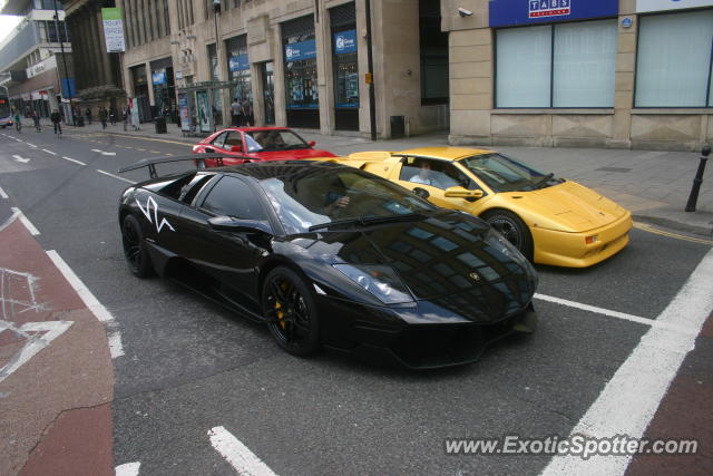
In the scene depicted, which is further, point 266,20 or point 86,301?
point 266,20

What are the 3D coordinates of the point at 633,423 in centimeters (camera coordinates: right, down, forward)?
(162, 108, 341)

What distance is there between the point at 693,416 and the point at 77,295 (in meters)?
5.73

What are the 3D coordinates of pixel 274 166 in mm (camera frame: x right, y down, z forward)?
(-779, -678, 5543)

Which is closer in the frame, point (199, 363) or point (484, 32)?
point (199, 363)

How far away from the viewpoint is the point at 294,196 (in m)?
4.96

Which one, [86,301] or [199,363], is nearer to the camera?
[199,363]

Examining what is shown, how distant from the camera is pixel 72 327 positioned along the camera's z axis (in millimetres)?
5328

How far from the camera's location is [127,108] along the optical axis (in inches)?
1756

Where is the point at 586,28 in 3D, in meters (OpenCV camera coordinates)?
(6.61, -6.01, 16.73)

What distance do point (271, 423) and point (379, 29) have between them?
846 inches

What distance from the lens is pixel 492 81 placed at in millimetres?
18922

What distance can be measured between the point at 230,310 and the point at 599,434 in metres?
3.19

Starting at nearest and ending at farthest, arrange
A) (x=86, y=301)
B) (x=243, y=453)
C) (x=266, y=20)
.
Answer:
1. (x=243, y=453)
2. (x=86, y=301)
3. (x=266, y=20)

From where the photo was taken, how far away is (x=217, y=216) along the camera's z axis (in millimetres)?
5219

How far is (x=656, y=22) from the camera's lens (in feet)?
50.8

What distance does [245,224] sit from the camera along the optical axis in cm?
480

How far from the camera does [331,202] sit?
4.97 meters

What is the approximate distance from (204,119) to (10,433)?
93.1 feet

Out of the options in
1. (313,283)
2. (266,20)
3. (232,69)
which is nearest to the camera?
(313,283)

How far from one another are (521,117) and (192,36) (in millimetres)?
27798

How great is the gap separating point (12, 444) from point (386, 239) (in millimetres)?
2762

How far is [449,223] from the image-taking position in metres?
4.94
